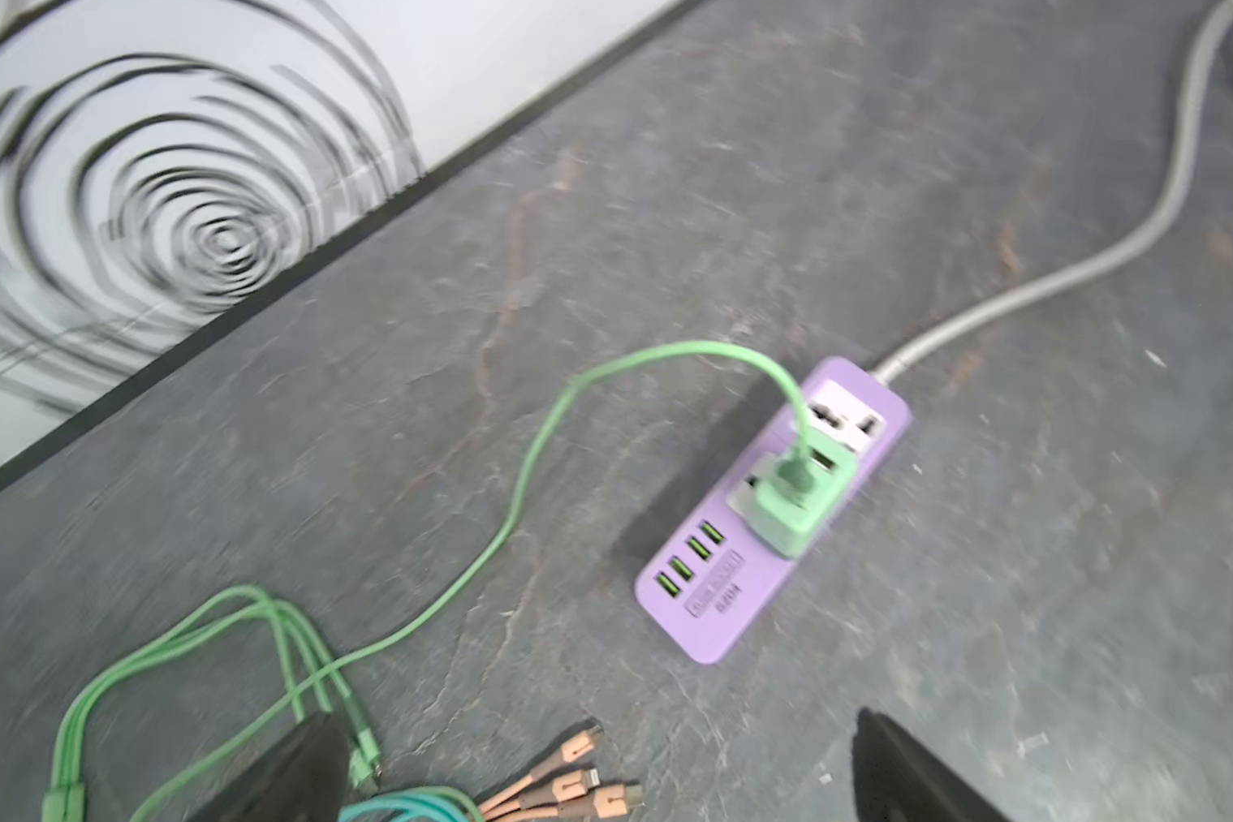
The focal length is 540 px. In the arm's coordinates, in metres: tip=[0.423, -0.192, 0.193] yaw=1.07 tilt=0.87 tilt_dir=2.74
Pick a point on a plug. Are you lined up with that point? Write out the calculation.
Plug: at (795, 500)
Spot straight below the gripper: (637, 697)
Gap right in the picture ~ 0.067 m
Gap up in the picture ~ 0.066 m
Picture right, in the arm's axes = (cos(yaw), sin(yaw)) = (cos(1.07), sin(1.07)) = (0.480, 0.877)
Picture up, in the arm's axes = (-sin(yaw), cos(yaw)) = (-0.877, 0.480)
Move = gap right * picture right + gap up * picture up = 0.067 * (0.480, 0.877) + 0.066 * (-0.877, 0.480) = (-0.026, 0.090) m
New position = tip + move = (0.423, -0.192) + (-0.026, 0.090) = (0.397, -0.102) m
Distance to move = sqrt((-0.026)**2 + 0.090**2) = 0.094 m
Lined up (within 0.02 m)? 0.094 >= 0.02, so no
